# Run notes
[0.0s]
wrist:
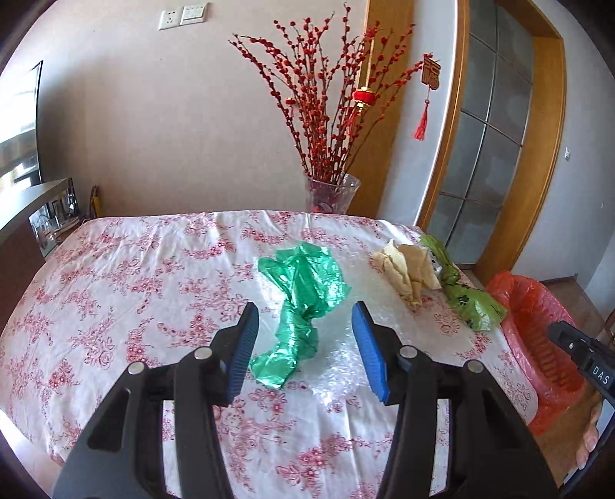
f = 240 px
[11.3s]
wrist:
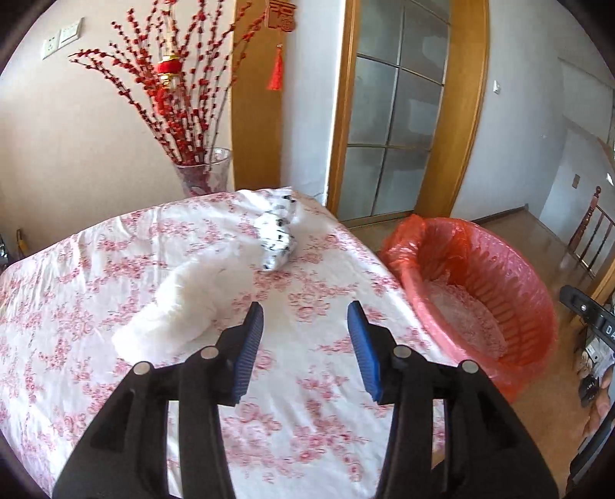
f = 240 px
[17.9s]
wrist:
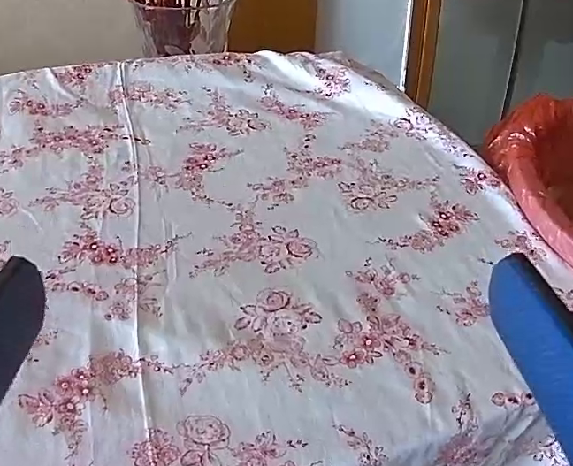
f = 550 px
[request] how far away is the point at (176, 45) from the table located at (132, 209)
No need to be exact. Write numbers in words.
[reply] Three hundred thirty-four millimetres
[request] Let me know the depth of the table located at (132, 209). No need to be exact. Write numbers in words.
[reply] Three hundred twenty-eight millimetres
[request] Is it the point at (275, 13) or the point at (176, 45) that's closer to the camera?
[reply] The point at (176, 45)
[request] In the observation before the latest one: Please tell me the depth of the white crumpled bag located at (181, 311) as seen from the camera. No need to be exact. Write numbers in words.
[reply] One hundred fifty-nine millimetres
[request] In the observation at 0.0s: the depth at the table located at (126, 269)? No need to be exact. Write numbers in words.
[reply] Two hundred thirty-eight millimetres
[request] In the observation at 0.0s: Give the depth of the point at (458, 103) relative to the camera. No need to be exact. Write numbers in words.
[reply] Six hundred seven millimetres
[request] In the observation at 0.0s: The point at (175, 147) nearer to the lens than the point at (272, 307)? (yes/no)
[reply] No
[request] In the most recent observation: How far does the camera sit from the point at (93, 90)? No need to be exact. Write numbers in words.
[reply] Four hundred thirty-five millimetres
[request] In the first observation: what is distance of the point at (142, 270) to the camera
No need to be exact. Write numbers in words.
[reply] Two hundred forty-two millimetres
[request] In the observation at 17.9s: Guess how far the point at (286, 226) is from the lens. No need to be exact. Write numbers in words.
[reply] Three hundred twenty-four millimetres
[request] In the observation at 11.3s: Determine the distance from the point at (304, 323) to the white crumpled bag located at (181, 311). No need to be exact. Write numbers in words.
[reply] One hundred four millimetres
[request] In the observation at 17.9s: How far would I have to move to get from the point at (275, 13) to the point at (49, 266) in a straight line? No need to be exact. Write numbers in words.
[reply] Seven hundred twenty-two millimetres
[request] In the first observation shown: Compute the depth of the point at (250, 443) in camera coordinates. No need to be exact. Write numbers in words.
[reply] One hundred twenty millimetres
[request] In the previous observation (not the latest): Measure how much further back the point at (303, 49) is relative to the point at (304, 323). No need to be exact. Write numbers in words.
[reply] Three hundred forty-one millimetres
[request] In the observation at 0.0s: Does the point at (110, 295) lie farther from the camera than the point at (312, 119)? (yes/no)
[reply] No
